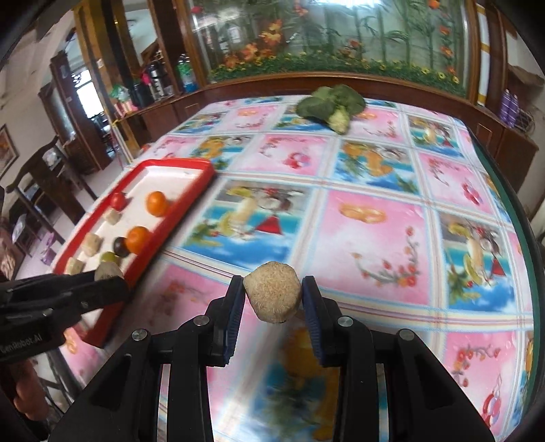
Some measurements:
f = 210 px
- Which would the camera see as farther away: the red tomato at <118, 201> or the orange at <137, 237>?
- The red tomato.
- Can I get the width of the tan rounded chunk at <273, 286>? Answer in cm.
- About 3.0 cm.
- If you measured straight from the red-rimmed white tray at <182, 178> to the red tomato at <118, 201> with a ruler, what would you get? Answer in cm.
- About 12.5 cm.
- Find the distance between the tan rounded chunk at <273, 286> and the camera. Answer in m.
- About 0.107 m.
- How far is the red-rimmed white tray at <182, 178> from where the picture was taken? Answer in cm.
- About 31.8 cm.
